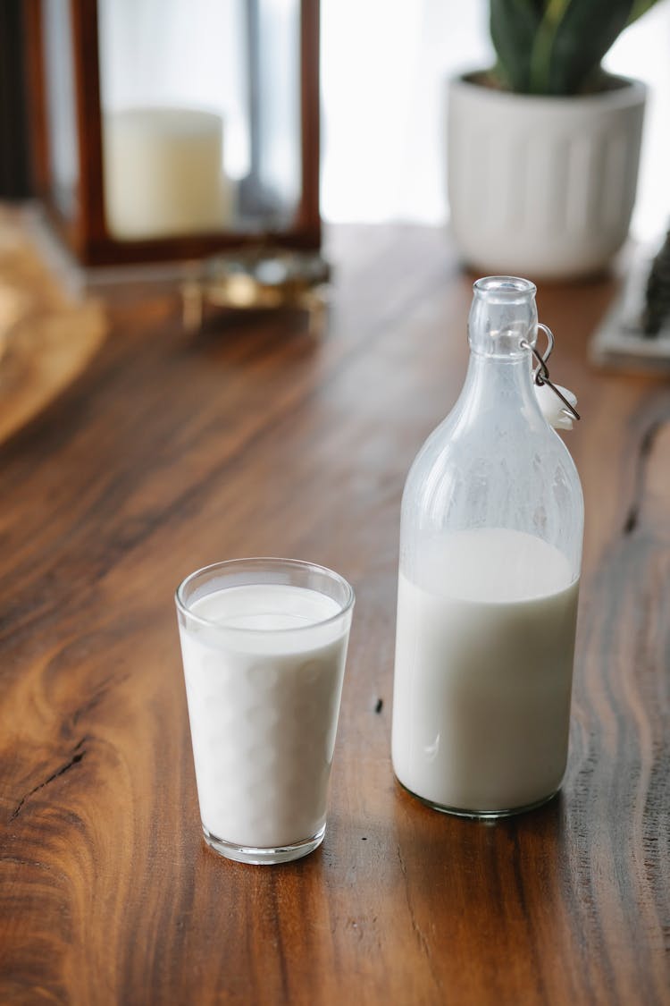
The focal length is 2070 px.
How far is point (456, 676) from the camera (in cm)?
96.3
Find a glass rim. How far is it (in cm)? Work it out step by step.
Location: (272, 563)
Edge pixels: (175, 595), (354, 592)
Apparent span = sqrt((354 - 175)**2 + (595 - 592)**2) = 179 px
Real span ~ 8.3 cm
Depth = focal length * real span / apparent span = 2070 * 8.3 / 179 = 96.0 cm
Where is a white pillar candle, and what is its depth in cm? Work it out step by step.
Location: (163, 172)
Edge pixels: (147, 109), (179, 233)
Apparent span = sqrt((179 - 147)**2 + (233 - 109)**2) = 128 px
Real span ~ 10.6 cm
Depth = focal length * real span / apparent span = 2070 * 10.6 / 128 = 171.4 cm
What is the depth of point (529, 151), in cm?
175.9
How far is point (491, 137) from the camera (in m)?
1.770
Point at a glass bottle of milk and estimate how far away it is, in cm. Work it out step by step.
Location: (489, 582)
Edge pixels: (477, 815), (506, 276)
Apparent span = sqrt((506 - 477)**2 + (815 - 276)**2) = 540 px
Real span ~ 25.0 cm
Depth = focal length * real span / apparent span = 2070 * 25.0 / 540 = 95.8 cm
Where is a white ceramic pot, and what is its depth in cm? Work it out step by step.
Location: (541, 177)
Edge pixels: (451, 215), (640, 137)
Apparent span = sqrt((640 - 451)**2 + (215 - 137)**2) = 204 px
Real span ~ 17.6 cm
Depth = focal length * real span / apparent span = 2070 * 17.6 / 204 = 178.6 cm
